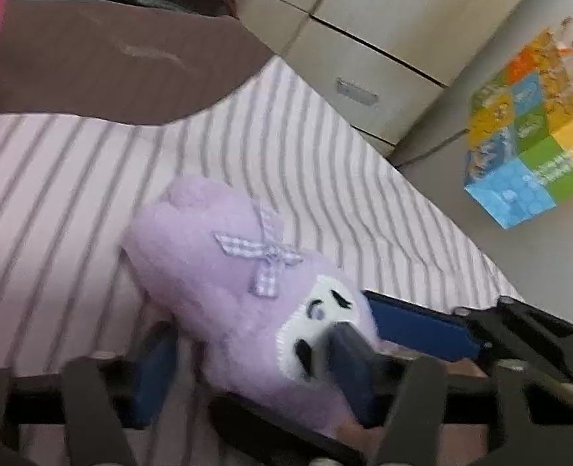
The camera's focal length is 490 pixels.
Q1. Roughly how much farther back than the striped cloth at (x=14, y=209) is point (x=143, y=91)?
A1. Approx. 10.5 cm.

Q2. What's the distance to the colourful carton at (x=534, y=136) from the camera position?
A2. Approx. 57.2 cm.

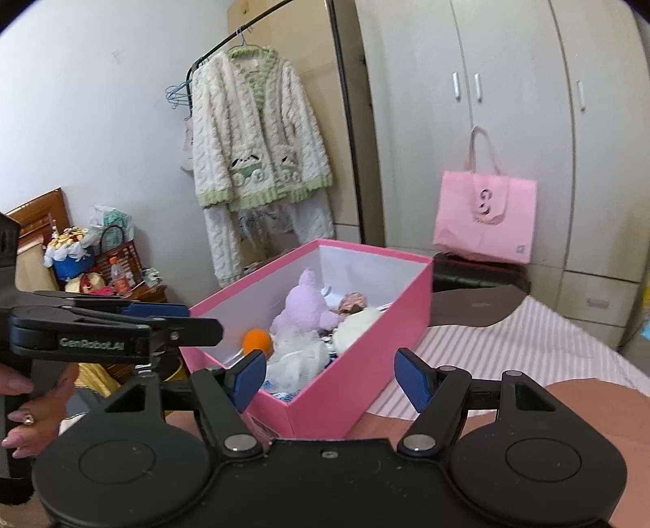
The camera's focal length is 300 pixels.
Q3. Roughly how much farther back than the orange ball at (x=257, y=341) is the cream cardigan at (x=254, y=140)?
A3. Approx. 59.5 cm.

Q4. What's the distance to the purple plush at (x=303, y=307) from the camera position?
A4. Approx. 39.0 cm.

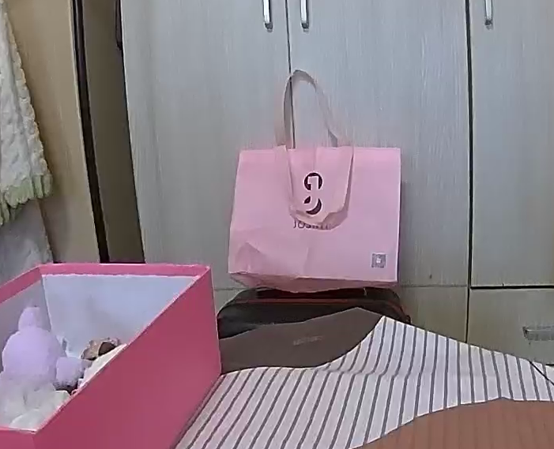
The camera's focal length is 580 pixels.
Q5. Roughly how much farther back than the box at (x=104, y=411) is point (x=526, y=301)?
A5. Approx. 82.1 cm.

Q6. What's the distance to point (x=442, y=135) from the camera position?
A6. Approx. 112.6 cm.

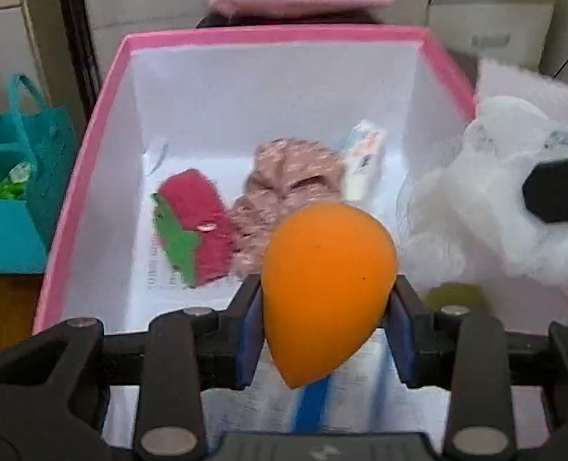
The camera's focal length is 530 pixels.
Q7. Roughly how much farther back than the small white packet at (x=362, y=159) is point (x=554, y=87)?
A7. Approx. 17.6 cm.

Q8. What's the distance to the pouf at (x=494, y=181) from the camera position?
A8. Approx. 14.4 cm.

